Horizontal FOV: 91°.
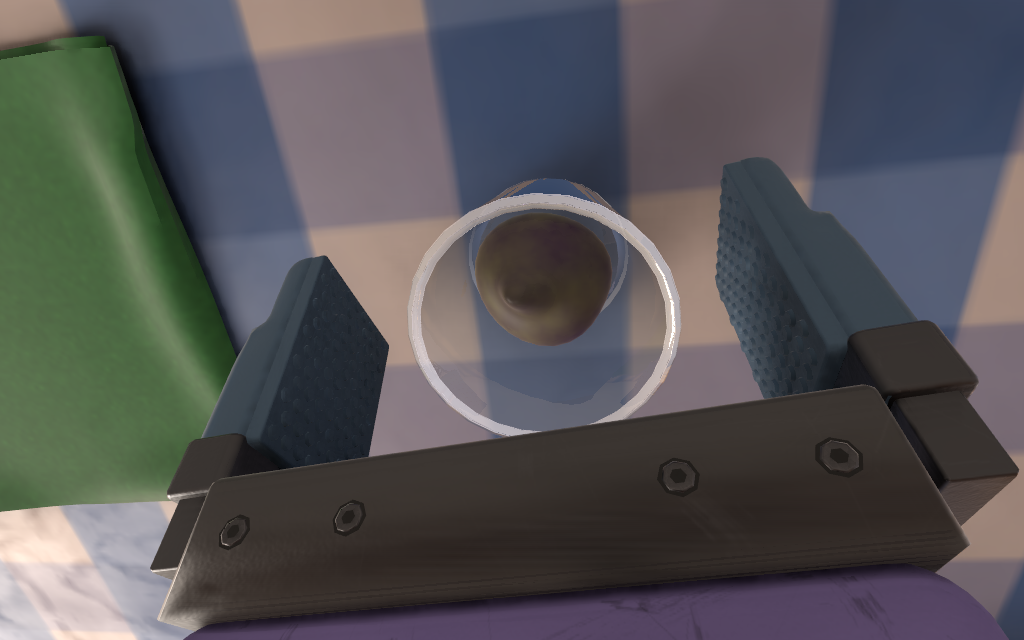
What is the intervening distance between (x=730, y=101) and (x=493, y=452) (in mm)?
144

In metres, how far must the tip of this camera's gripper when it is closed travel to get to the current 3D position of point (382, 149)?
0.080

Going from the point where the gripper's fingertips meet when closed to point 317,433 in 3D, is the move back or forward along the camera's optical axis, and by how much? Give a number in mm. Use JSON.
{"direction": "back", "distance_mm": 23}

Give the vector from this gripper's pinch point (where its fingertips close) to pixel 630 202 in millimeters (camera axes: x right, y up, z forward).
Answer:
(37, 27, 43)

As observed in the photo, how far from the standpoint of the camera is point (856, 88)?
0.153 metres

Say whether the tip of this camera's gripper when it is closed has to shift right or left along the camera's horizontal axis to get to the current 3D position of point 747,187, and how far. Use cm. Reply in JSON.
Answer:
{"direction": "right", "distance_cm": 4.3}

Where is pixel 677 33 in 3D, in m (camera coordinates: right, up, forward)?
(0.050, 0.087, 0.152)

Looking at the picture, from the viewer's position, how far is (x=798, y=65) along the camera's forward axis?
0.499 feet

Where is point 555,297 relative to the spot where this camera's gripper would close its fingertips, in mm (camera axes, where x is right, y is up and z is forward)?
(8, -7, 14)

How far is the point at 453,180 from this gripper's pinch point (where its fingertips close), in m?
0.063

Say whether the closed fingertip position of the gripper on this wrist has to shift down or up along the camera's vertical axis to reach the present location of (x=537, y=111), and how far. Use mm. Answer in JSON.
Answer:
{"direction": "up", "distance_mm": 55}

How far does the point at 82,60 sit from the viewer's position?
16.3 cm

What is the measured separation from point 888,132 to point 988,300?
74 millimetres

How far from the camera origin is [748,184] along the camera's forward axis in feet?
0.334

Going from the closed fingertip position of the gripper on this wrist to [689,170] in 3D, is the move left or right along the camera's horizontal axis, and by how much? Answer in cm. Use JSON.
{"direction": "right", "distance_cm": 5.5}

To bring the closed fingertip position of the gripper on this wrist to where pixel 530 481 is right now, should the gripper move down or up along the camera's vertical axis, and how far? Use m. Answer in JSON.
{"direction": "down", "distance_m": 0.034}

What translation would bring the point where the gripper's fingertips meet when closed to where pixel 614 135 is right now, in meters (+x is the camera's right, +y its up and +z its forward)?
(0.029, 0.048, 0.034)

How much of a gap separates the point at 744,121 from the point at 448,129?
0.315 ft

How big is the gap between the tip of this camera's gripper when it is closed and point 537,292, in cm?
1.1

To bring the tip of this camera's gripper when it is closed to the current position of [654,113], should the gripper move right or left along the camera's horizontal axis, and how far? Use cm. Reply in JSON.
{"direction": "right", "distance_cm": 4.2}
